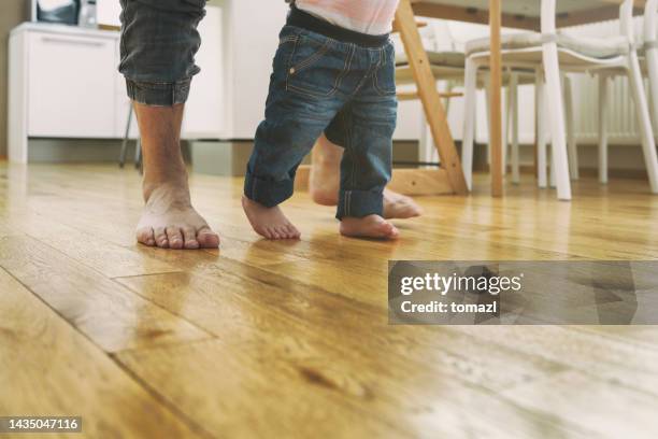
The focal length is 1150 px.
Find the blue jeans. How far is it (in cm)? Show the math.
Location: (328, 110)
Edges: (337, 215), (339, 41)
Size in pixels = sqrt((339 - 337)^2 + (215 - 41)^2) = 174 px
Actual size ≈ 31.0 cm
Depth = focal length * actual size / size in pixels = 1150 * 31.0 / 174 = 204.9 cm
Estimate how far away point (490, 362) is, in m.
1.286
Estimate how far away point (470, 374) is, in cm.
125.7
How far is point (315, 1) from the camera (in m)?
1.994
